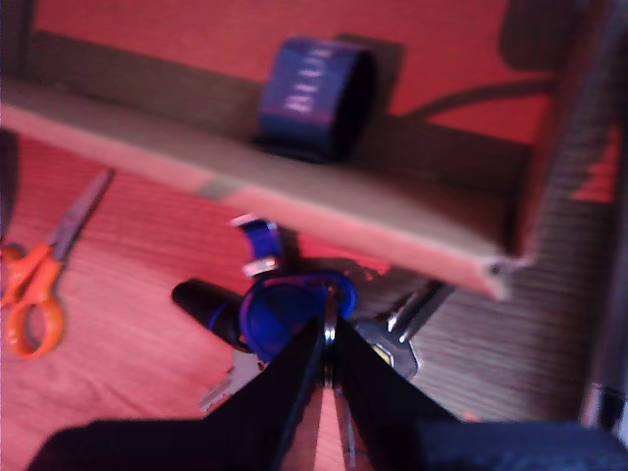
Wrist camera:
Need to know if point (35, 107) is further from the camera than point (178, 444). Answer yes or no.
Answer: Yes
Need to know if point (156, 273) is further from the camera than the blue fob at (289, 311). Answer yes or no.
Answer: Yes
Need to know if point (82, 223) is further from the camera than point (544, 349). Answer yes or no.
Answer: Yes
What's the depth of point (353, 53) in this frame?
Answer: 11.0 cm
